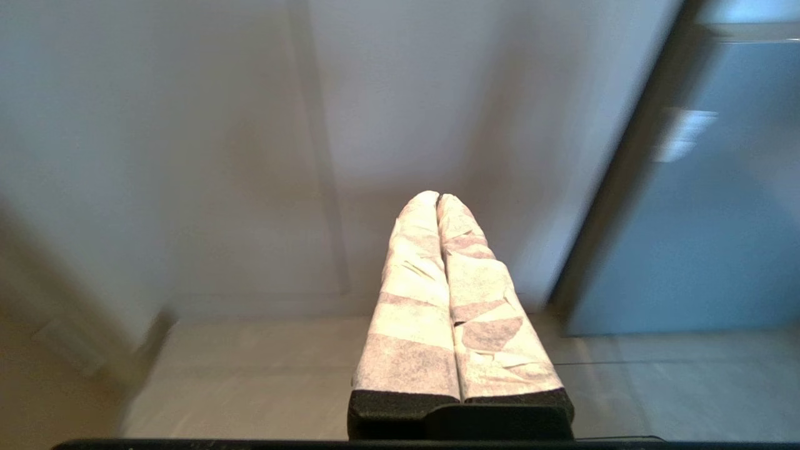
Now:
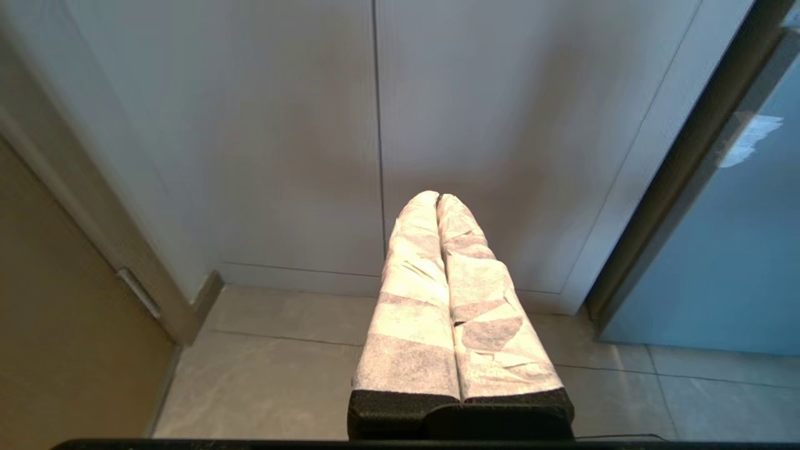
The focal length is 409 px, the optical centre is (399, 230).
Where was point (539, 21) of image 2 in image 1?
[480, 28]
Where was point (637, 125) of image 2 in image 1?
[583, 125]
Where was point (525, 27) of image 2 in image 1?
[466, 34]
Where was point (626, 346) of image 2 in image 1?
[591, 338]
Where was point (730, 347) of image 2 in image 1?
[686, 328]
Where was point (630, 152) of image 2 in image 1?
[579, 152]
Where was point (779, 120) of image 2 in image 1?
[715, 114]
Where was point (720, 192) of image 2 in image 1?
[667, 186]
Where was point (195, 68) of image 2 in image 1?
[115, 94]
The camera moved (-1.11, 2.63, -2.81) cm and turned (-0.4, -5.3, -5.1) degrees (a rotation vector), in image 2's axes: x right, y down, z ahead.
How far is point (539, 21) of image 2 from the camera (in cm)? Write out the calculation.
In image 1: (480, 28)
Lens distortion: small
Without the rotation = (480, 28) rotated by (0.4, 5.3, 5.1) degrees = (539, 29)
Parallax in y = 29 - 21 = 8 px, too small to triangulate
Depth by eye ≈ 59.0 cm
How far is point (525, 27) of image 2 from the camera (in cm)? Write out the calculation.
In image 1: (466, 34)
Lens distortion: small
Without the rotation = (466, 34) rotated by (0.4, 5.3, 5.1) degrees = (524, 35)
Parallax in y = 35 - 27 = 8 px, too small to triangulate
Depth by eye ≈ 59.8 cm
